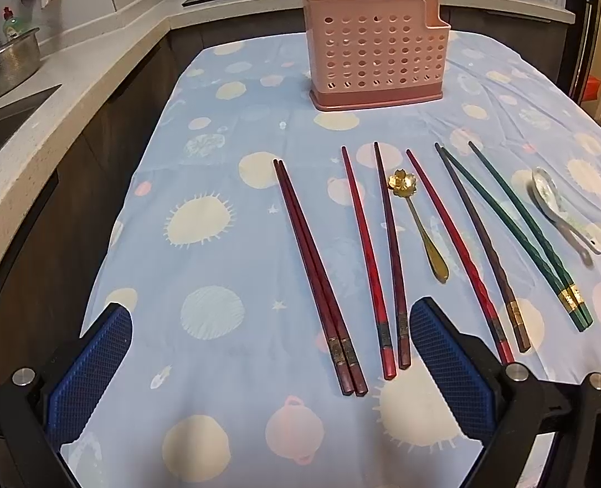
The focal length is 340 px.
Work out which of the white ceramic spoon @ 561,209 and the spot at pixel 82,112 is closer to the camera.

the white ceramic spoon @ 561,209

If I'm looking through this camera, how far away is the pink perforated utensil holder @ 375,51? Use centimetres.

35.2 cm

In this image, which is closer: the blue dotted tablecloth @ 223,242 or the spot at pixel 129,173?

the blue dotted tablecloth @ 223,242

